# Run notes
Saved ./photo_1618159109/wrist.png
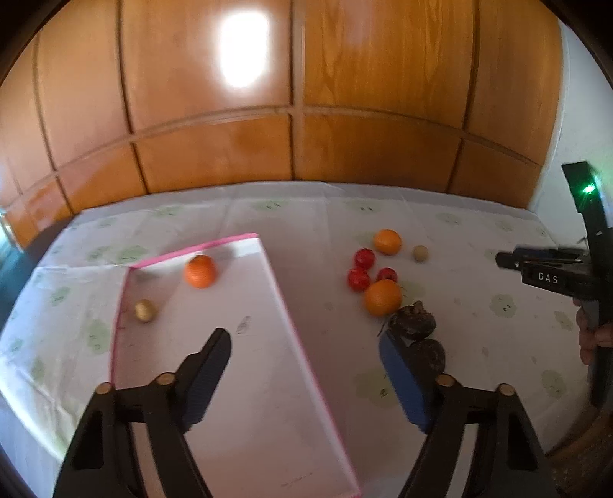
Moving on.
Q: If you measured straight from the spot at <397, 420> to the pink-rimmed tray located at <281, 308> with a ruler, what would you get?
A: About 155 mm.
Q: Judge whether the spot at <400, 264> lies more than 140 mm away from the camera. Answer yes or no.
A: Yes.
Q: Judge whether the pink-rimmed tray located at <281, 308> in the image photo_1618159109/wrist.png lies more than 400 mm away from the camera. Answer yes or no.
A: No.
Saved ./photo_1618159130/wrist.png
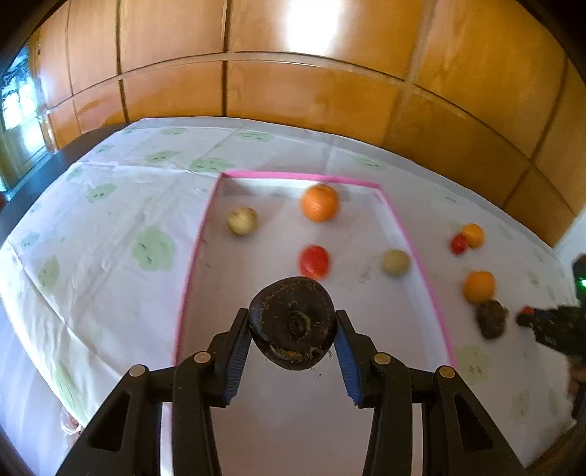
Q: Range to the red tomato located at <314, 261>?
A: About 171 mm.
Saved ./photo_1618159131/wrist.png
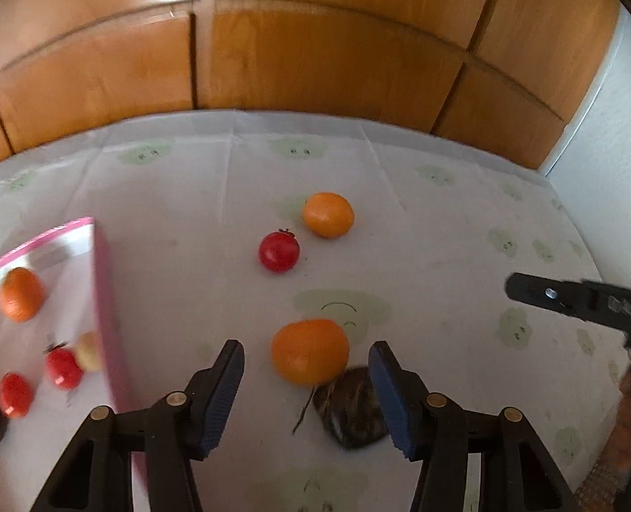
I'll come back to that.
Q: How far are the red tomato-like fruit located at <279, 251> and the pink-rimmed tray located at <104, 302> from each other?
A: About 120 mm.
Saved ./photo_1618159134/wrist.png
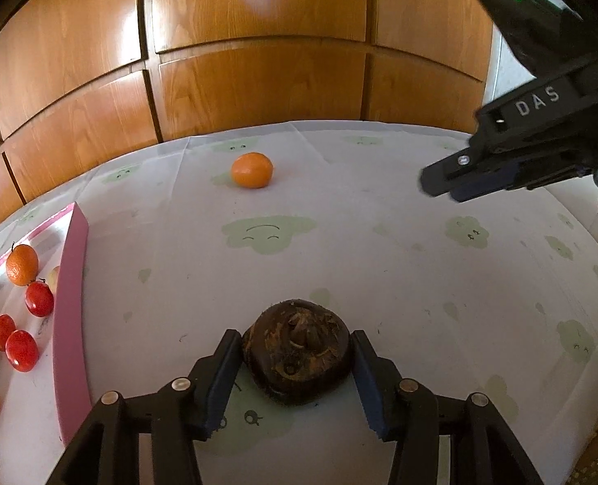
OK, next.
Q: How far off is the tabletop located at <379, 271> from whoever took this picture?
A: About 157 mm.
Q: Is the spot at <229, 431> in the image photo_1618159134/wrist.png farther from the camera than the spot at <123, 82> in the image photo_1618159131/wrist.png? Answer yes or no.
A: No.
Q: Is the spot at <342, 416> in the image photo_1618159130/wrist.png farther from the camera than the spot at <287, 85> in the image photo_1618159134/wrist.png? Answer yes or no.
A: No.
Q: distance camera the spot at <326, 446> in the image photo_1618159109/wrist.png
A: About 149 mm.
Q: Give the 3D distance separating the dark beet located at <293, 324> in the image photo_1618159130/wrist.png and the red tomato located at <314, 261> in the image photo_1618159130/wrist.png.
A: About 79 mm.
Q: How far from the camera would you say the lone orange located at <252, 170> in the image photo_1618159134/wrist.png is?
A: About 217 mm.
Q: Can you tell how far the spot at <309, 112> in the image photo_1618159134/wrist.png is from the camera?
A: About 425 mm.
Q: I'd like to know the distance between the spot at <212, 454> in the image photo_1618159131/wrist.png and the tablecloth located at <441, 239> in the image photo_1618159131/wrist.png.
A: About 258 mm.
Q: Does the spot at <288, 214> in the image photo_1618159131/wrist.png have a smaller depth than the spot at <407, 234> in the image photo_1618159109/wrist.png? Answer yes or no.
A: Yes.
